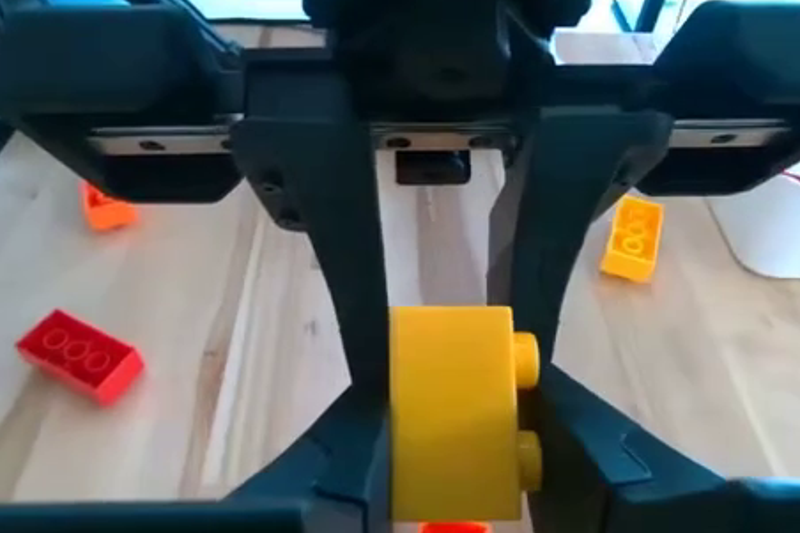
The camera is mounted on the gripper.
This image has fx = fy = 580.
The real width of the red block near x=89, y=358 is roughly 3 centimetres.
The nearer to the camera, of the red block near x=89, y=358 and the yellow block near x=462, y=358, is the yellow block.
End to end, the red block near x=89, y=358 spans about 7 centimetres.
